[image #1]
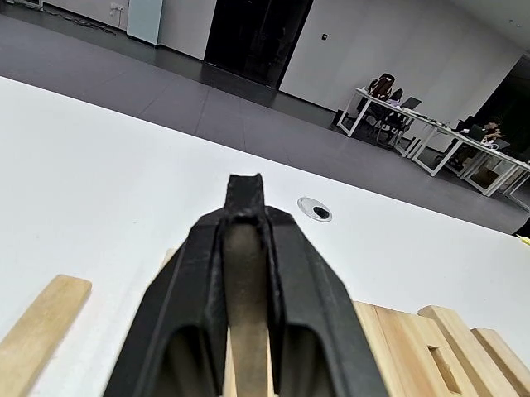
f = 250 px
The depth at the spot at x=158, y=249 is 23.4cm.
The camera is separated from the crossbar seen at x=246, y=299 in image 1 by 7.3cm.
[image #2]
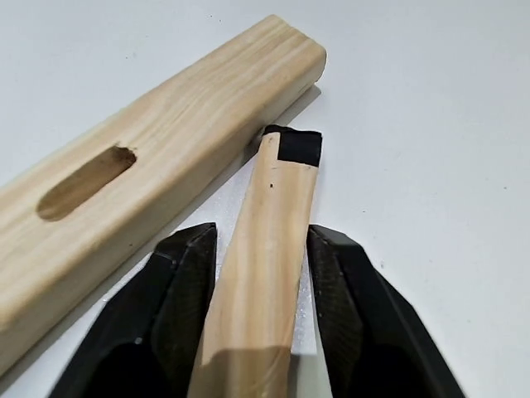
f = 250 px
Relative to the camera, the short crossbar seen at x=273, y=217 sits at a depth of 8.9cm.
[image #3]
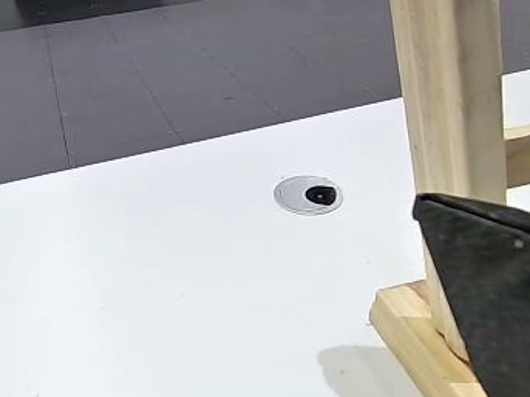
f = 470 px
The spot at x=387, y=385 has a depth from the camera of 27.8cm.
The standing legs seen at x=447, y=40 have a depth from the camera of 17.3cm.
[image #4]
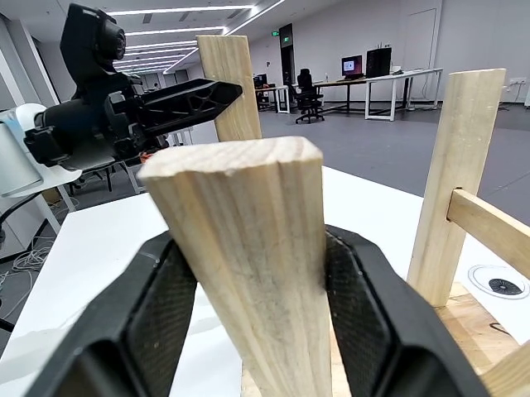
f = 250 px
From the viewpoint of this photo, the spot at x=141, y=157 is 18.9cm away.
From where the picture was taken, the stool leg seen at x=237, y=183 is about 6.6cm away.
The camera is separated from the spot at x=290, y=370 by 10.4cm.
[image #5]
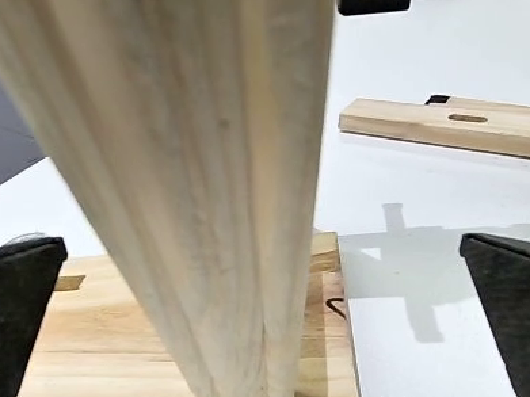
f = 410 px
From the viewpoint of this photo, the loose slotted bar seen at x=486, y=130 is 35.0cm away.
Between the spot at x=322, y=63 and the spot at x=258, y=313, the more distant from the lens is the spot at x=258, y=313.
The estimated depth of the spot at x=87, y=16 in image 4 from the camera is 15.2cm.
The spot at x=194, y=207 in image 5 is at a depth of 7.9cm.
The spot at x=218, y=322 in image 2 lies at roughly 7.7cm from the camera.
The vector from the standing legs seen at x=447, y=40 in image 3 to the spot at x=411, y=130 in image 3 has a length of 4.6cm.
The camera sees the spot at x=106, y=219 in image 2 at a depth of 7.8cm.
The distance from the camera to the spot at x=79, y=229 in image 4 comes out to 57.7cm.
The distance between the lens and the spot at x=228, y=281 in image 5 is 9.3cm.
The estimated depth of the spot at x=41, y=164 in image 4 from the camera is 19.0cm.
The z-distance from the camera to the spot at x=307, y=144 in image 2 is 10.0cm.
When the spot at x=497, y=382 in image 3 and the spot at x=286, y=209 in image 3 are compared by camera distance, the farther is the spot at x=286, y=209 in image 3.
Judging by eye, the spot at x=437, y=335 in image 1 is 23.5cm from the camera.
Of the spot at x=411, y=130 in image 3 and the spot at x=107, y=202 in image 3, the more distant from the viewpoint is the spot at x=107, y=202 in image 3.
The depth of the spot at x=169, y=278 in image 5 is 9.4cm.
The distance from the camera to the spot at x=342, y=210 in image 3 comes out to 42.1cm.
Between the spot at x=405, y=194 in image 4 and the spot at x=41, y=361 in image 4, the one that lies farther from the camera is the spot at x=405, y=194 in image 4.
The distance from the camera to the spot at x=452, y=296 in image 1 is 35.2cm.
